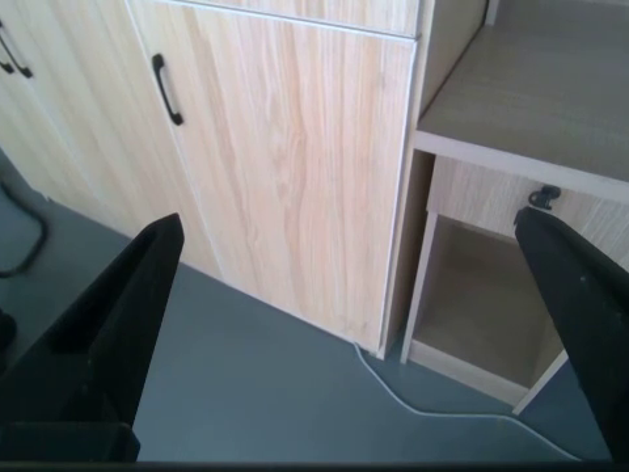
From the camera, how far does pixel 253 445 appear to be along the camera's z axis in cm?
95.9

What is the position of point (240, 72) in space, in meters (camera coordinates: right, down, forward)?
(-0.105, -0.234, 0.622)

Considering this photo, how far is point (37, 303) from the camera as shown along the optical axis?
118.3 centimetres

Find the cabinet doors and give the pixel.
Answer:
[281, 156]

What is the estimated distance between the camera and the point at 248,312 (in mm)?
1153

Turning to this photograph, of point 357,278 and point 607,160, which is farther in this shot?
point 357,278

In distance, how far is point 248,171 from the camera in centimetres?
76.7

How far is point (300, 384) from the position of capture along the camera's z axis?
1.04 meters

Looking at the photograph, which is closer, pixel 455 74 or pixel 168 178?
pixel 455 74

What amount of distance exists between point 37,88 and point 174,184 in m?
0.36

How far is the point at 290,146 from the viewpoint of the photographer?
67.8 cm

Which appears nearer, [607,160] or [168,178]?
[607,160]

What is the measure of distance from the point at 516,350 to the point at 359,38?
77.7 centimetres

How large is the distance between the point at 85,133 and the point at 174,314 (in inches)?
19.62

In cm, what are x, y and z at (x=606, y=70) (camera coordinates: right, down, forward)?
(41.4, -23.5, 61.8)

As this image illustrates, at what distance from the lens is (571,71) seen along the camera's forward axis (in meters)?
0.62

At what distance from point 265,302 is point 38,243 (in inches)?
29.20

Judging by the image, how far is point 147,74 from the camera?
715mm
